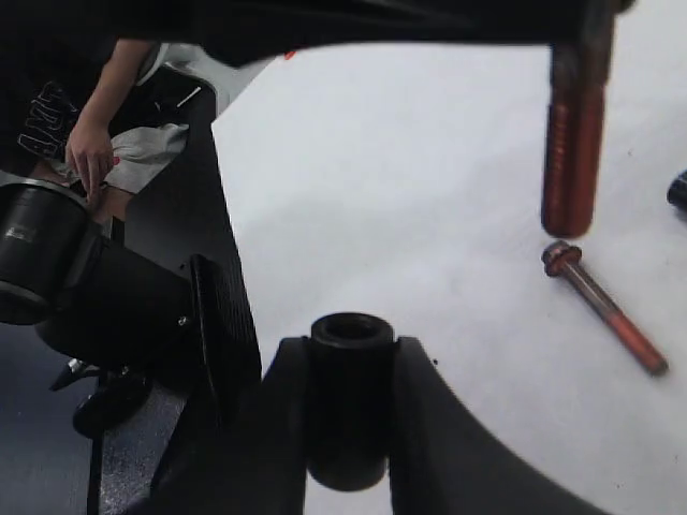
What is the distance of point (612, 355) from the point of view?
239mm

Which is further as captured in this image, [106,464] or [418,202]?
[106,464]

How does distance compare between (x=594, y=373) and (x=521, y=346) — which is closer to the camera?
(x=594, y=373)

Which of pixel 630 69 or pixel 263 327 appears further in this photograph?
pixel 263 327

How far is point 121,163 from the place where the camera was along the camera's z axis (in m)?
1.391

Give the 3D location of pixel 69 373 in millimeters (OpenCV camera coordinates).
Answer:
(-260, 130, 493)

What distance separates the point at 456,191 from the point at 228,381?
217 mm

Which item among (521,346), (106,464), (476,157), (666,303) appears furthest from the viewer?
(106,464)

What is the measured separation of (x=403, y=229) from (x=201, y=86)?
4.928 ft

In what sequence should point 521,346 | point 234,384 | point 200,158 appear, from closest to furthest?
point 521,346 → point 234,384 → point 200,158

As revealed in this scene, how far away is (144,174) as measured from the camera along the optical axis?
1.456m

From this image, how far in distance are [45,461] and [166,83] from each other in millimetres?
1327

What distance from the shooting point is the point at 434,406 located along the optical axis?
0.083 m

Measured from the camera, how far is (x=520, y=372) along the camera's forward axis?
26.0 cm

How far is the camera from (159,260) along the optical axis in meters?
0.554

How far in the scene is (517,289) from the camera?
11.13 inches

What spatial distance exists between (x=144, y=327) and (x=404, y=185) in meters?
0.243

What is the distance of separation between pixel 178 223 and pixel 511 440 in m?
0.424

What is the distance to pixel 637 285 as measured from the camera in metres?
0.247

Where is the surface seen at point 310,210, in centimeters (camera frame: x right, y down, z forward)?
(-3.1, -2.0, 42.9)

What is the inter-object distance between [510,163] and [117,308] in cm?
31.4

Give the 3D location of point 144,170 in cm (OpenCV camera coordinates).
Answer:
(-56.6, -18.0, 146.3)

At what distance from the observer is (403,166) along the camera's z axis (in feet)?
1.269
